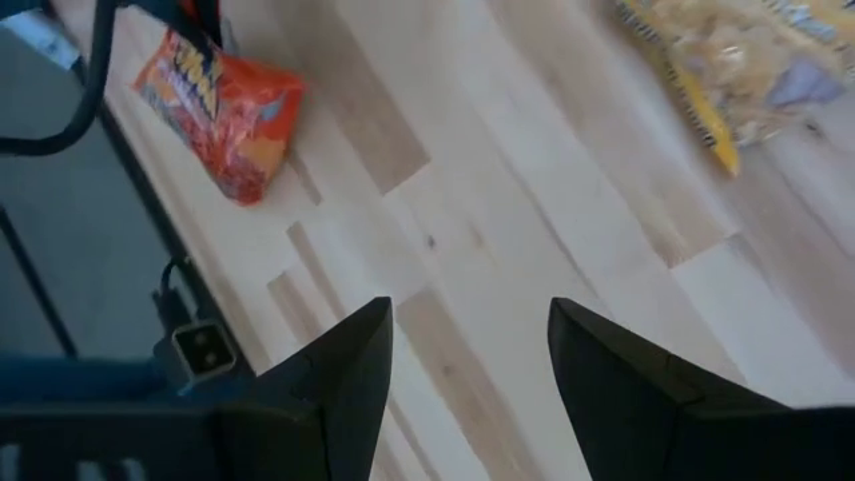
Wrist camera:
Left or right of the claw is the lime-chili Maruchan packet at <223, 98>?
left
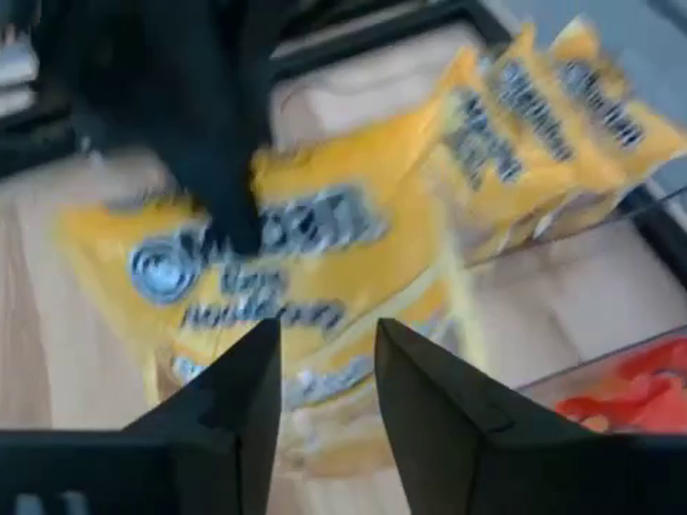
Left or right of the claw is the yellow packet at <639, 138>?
right
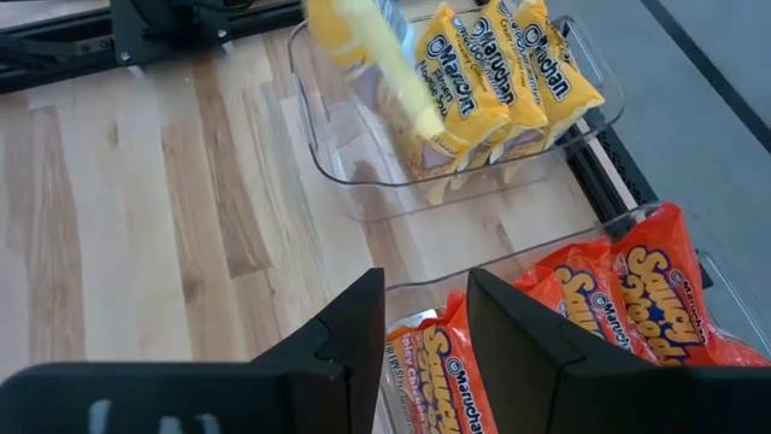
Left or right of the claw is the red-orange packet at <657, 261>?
right
